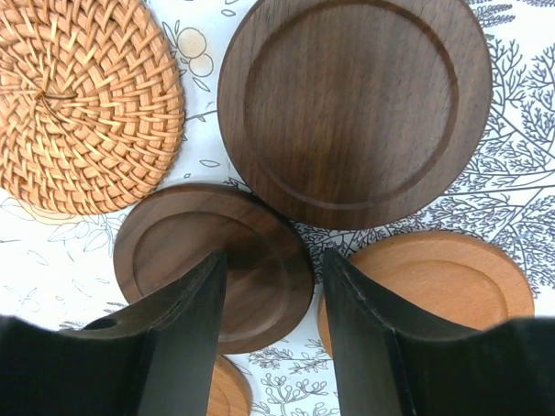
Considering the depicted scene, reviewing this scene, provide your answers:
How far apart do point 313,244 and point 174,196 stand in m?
0.060

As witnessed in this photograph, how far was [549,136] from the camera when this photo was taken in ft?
0.402

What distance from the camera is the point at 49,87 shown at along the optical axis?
12.9 centimetres

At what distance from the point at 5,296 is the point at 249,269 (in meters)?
0.136

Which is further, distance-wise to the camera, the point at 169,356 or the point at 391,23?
the point at 391,23

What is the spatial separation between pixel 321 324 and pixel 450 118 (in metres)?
0.105

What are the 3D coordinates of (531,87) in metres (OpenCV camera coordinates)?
(0.083, -0.039, 0.117)

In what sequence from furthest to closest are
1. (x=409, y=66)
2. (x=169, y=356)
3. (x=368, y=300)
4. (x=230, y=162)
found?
(x=230, y=162), (x=409, y=66), (x=368, y=300), (x=169, y=356)

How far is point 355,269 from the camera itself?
116 millimetres

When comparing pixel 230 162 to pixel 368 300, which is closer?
pixel 368 300

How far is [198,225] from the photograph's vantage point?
0.482ft

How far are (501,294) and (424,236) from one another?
4.3 cm

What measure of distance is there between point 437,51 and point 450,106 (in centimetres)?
1.8

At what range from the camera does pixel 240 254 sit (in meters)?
0.151

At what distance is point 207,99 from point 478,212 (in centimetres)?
11.0

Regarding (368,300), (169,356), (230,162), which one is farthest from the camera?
(230,162)

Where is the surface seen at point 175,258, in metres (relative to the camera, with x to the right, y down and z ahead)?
(-0.044, 0.022, 0.156)

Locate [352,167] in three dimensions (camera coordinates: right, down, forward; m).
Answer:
(0.027, -0.015, 0.129)

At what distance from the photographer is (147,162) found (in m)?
0.138

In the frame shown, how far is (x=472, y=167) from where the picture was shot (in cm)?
13.0

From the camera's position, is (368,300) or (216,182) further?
(216,182)

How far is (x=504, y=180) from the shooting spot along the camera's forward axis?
13.1cm

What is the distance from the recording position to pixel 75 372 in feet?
0.146
